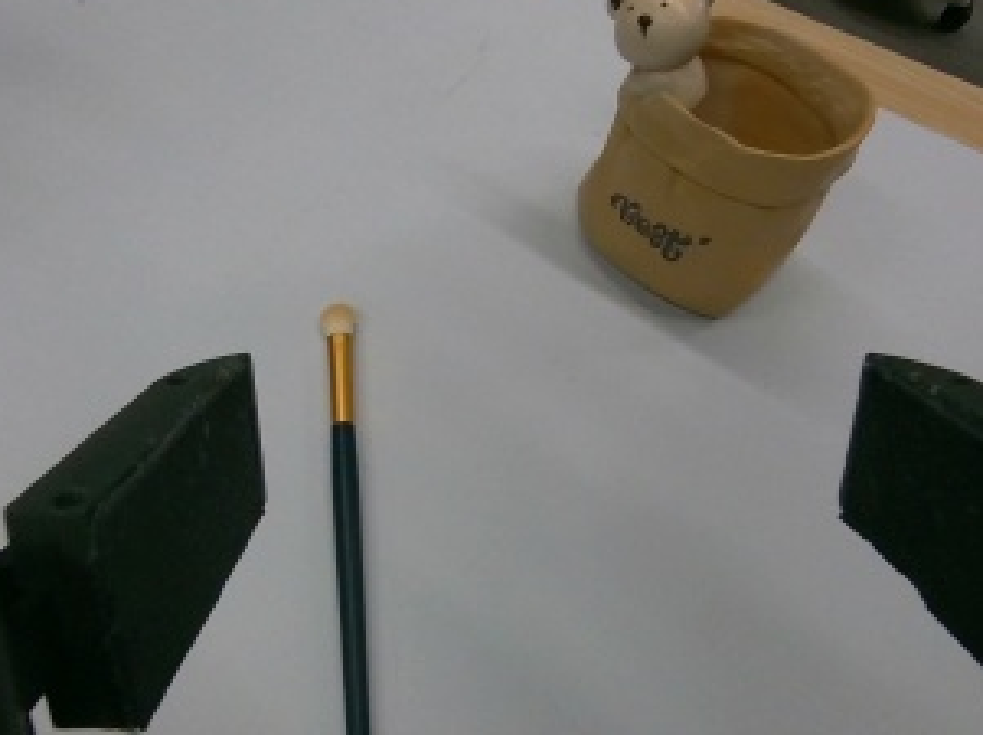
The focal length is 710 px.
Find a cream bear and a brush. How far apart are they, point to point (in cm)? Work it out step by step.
Cream bear: at (661, 11), depth ≈ 20.1 cm
Brush: at (338, 318), depth ≈ 24.7 cm
Gap in the image plane ≈ 13.3 cm
Depth gap = 24.7 − 20.1 = 4.6 cm
Distance = √(gap in the image plane² + depth gap²) = √(13.3² + 4.6²) = 14.1 cm
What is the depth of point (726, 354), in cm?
25.5
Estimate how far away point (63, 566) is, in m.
0.061
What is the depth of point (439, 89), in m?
0.337
